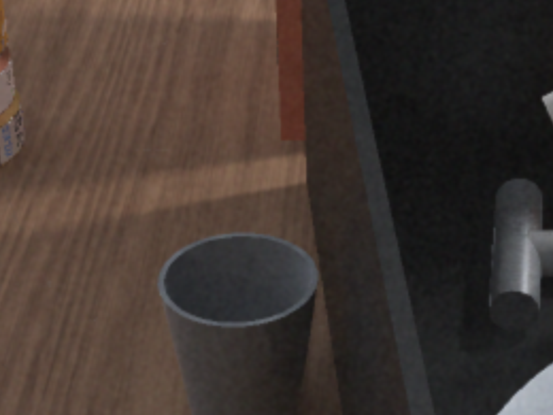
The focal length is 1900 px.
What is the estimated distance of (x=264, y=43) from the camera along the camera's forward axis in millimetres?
1301

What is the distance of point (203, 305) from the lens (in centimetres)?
96.6

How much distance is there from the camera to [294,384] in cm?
94.0

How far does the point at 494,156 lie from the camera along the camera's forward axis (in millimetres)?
1142

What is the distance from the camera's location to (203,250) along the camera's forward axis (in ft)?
3.132

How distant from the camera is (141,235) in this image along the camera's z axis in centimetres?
111.1

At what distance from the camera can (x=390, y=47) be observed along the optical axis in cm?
109.6
